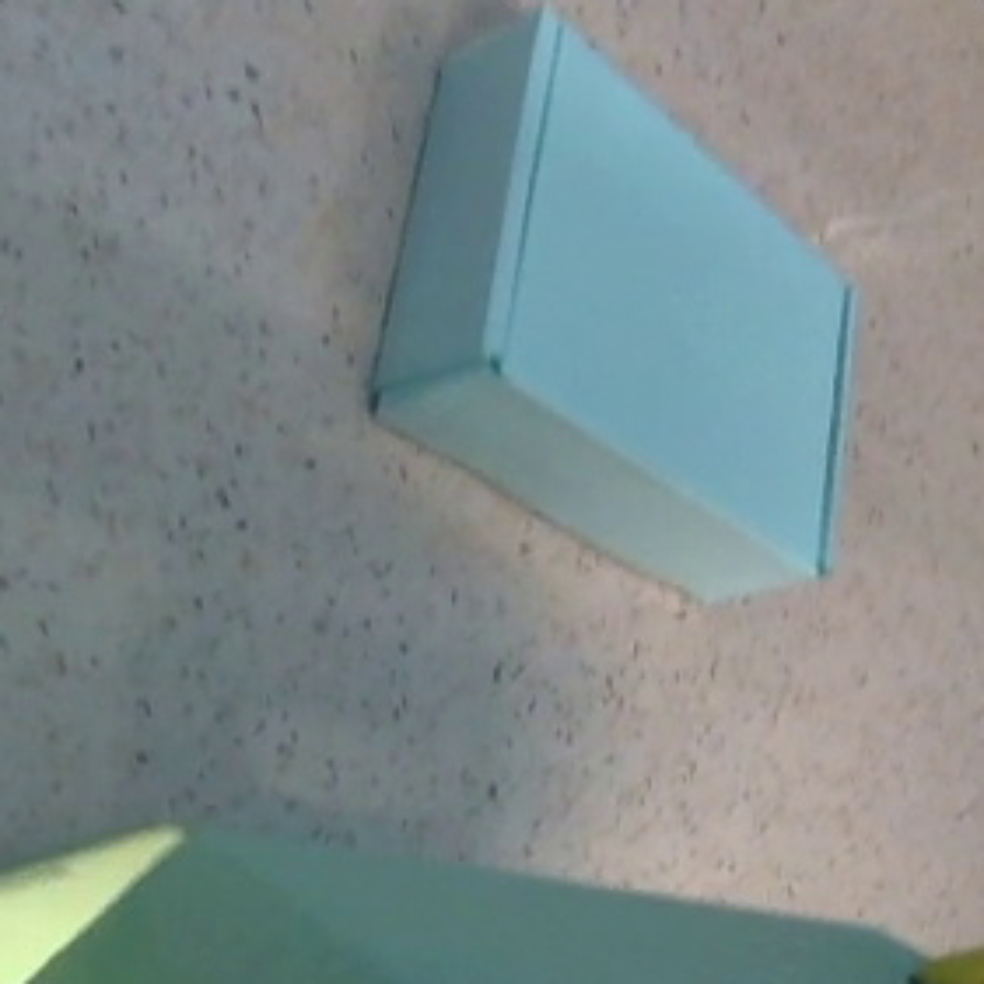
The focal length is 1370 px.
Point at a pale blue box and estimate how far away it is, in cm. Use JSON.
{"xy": [614, 334], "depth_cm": 34.8}
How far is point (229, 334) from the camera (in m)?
0.318
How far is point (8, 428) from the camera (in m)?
0.278
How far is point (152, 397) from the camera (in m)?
0.302
